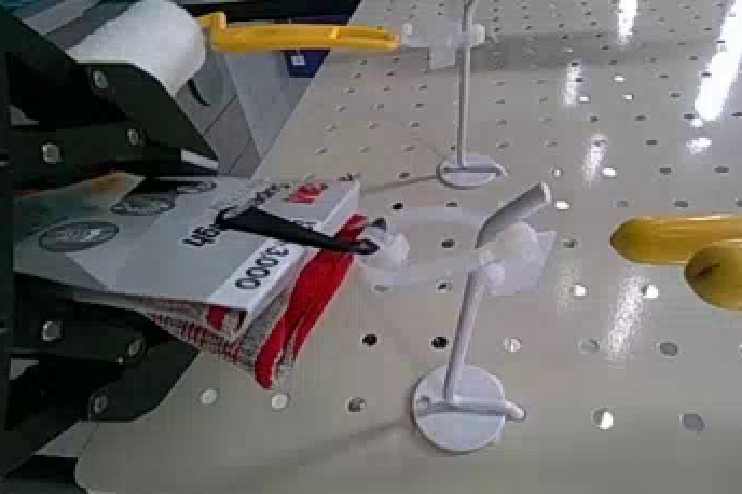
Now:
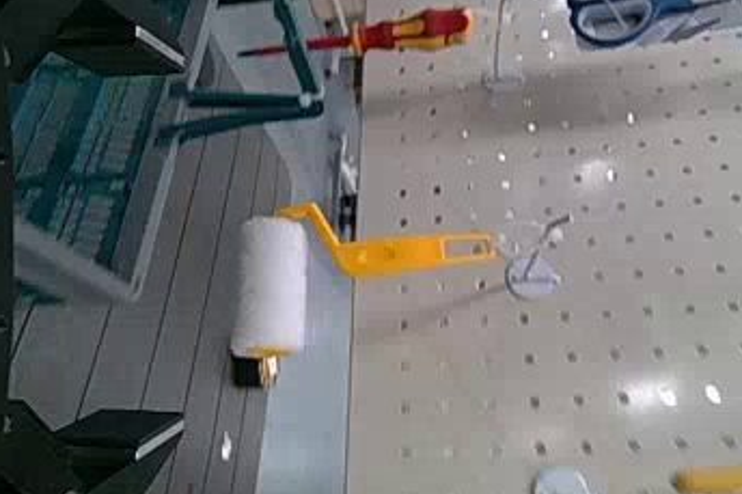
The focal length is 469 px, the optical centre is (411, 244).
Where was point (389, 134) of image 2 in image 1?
[345, 72]
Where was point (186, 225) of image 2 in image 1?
hidden
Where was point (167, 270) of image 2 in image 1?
hidden
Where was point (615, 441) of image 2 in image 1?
[561, 338]
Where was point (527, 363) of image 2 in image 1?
[445, 247]
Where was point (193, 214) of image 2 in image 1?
hidden
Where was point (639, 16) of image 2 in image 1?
out of view
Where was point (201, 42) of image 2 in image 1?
out of view
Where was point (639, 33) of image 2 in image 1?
out of view
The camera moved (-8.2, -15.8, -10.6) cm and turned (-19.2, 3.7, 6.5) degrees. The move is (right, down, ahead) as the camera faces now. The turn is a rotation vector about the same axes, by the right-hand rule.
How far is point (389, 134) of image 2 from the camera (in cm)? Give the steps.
Match in image 1: (345, 72)
Lens distortion: small
With the camera's turn undone = (345, 72) rotated by (19.2, -3.7, -6.5) degrees = (262, -131)
Shift in y = -131 − 134 = -265 px
Pixels from centre = -131 − 244 = -375 px
Depth = (focal length × move down − pixels from centre × move ahead) / shift = (469 × (-15.8) − (-375) × (-10.6)) / (-265) = (-7410.2 − 3975) / (-265) = -11385.2 / (-265) = 43.0 cm
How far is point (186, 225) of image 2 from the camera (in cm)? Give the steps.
Match in image 1: hidden, so can't triangulate
Depth ≈ 63.0 cm
